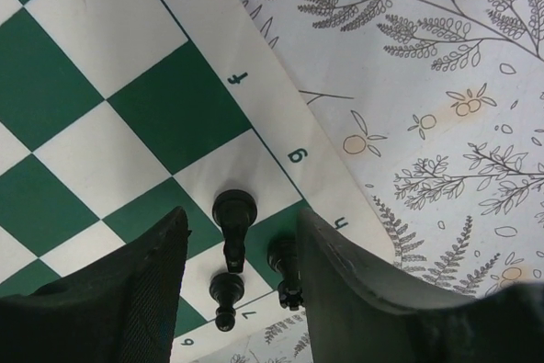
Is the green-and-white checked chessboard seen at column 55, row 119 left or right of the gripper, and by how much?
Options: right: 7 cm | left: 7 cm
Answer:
left: 7 cm
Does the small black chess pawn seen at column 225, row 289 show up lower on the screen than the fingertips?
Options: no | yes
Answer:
yes
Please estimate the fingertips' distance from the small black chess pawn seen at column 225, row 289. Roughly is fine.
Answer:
4 cm.
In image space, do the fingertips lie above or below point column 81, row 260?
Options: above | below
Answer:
above
